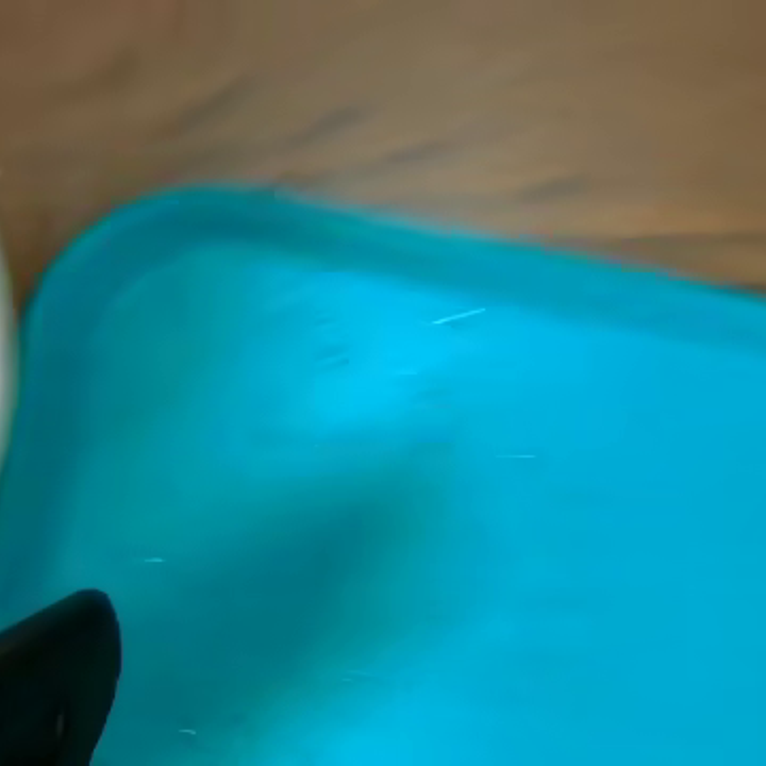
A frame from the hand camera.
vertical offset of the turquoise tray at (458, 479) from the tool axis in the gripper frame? It's 55 mm down in the gripper's frame.
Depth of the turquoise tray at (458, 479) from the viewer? About 227 mm from the camera.
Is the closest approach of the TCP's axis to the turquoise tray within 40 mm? Nope.
